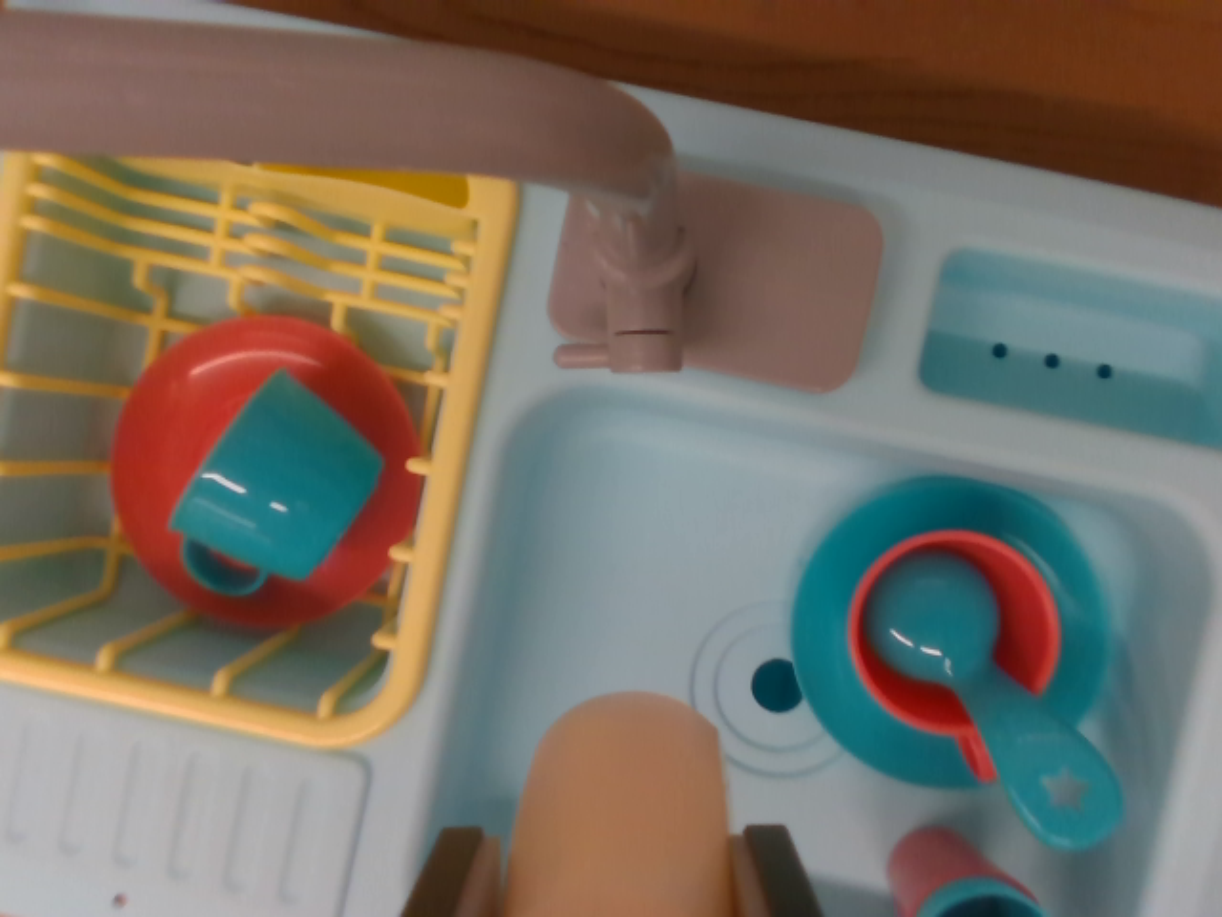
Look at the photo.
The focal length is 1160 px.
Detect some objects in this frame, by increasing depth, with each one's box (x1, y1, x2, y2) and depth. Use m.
1. brown toy faucet: [0, 11, 693, 371], 0.145 m
2. brown toy faucet: [403, 693, 821, 917], 0.149 m
3. teal cup: [170, 371, 384, 596], 0.333 m
4. red cup: [850, 529, 1062, 783], 0.344 m
5. red cup: [886, 827, 1043, 917], 0.346 m
6. teal spoon: [865, 552, 1123, 850], 0.351 m
7. toy sink: [0, 92, 1222, 917], 0.358 m
8. yellow dish rack: [0, 153, 517, 747], 0.362 m
9. teal bowl: [792, 478, 1111, 789], 0.372 m
10. red plate: [111, 317, 422, 627], 0.374 m

